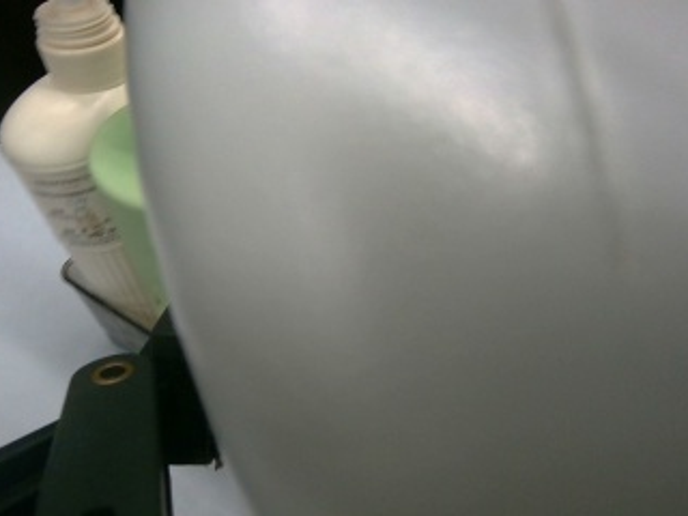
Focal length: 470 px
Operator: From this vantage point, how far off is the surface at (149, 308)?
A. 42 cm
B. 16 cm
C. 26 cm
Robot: C
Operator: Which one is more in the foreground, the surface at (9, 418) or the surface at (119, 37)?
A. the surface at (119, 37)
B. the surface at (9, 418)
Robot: A
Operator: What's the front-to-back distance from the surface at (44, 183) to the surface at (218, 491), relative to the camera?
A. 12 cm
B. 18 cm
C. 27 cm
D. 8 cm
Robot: D
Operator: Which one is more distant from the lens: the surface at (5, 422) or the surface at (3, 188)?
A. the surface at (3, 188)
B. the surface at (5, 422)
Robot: A
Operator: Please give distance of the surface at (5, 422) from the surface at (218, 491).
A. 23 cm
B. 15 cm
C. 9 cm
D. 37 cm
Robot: B
